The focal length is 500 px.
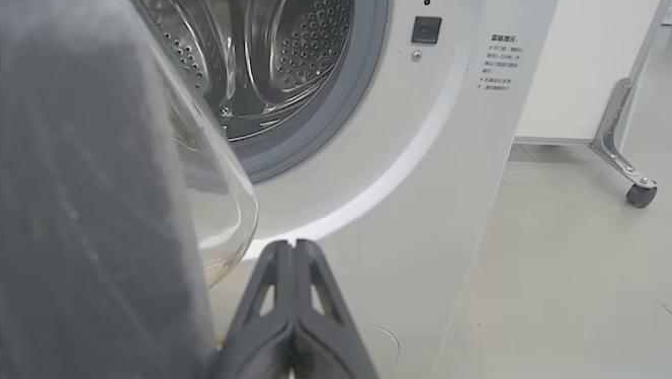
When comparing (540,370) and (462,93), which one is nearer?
(462,93)

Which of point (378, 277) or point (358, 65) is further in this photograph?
point (378, 277)

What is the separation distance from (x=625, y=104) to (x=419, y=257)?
0.937 metres

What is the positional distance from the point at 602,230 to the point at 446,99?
2.489 feet

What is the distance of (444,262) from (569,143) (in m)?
0.866

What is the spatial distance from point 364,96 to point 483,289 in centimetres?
52.1

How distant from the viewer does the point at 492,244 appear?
0.950 meters

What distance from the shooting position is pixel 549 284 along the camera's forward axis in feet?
2.884

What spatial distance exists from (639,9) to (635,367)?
0.741 metres

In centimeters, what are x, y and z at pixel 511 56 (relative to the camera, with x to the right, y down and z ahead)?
(13.8, -10.5, 40.7)

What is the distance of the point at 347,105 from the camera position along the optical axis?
43.3 centimetres

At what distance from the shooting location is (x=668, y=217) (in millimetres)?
1099

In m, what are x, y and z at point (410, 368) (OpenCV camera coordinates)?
(0.089, 0.216, 0.618)

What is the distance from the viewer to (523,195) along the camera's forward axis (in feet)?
3.676

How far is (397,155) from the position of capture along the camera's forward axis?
0.465 m

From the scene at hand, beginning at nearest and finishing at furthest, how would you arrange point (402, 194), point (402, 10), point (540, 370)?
point (402, 10) < point (402, 194) < point (540, 370)

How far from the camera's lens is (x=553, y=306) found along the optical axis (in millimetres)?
832

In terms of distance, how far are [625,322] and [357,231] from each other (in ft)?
1.862

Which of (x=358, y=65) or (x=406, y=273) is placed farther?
(x=406, y=273)

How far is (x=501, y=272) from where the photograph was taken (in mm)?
888

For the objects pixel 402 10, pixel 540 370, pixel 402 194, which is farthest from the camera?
pixel 540 370

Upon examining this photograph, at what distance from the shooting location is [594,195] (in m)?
1.151

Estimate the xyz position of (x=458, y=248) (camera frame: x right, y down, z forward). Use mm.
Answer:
(122, 59, 514)
